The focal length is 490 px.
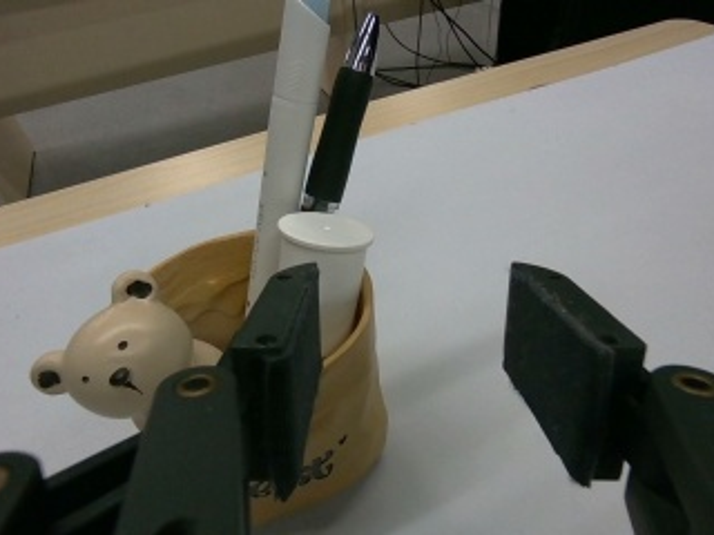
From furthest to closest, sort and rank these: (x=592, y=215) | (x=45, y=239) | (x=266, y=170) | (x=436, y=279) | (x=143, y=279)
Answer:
(x=45, y=239), (x=592, y=215), (x=436, y=279), (x=266, y=170), (x=143, y=279)

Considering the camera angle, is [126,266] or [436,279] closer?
[436,279]

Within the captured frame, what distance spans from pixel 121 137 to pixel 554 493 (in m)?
2.126

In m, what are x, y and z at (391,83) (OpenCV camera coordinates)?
(0.141, -0.743, 1.949)

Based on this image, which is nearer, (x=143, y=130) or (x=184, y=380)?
(x=184, y=380)

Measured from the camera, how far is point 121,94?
2.248 m

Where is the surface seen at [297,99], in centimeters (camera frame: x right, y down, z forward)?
(-1.6, -4.7, 13.5)

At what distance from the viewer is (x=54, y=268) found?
0.956ft

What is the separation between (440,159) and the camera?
334mm

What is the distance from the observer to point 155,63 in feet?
4.726

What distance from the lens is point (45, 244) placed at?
312mm

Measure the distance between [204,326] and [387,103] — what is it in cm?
33.5

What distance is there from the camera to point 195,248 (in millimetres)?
164

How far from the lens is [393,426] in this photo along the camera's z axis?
0.637 feet

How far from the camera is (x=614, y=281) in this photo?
0.236m

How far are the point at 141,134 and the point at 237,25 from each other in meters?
0.712

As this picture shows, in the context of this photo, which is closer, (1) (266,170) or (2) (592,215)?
(1) (266,170)

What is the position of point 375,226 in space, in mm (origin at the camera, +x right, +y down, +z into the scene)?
(12, -25, 289)

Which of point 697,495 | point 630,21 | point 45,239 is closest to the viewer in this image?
point 697,495

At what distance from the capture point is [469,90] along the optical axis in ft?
1.500

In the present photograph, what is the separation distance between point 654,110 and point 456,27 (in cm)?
162.8

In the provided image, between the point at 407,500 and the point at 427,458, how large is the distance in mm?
17

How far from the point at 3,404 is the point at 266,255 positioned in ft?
0.537
